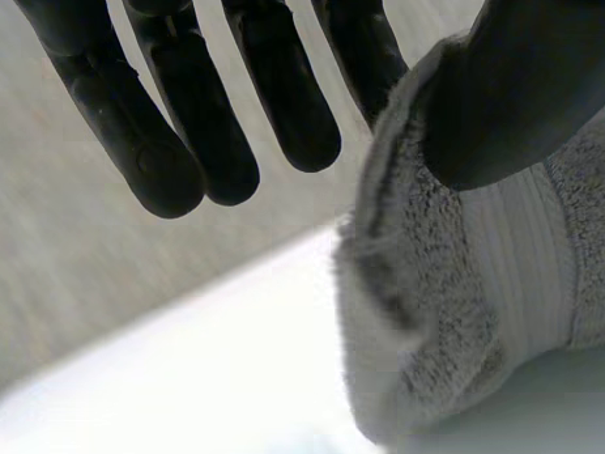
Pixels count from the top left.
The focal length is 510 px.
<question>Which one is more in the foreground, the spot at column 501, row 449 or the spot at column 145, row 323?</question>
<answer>The spot at column 501, row 449 is nearer the lens.</answer>
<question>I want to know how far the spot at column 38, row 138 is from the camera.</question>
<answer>Its depth is about 59.7cm.</answer>
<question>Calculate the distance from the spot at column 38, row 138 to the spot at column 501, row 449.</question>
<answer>It's about 57.2cm.</answer>
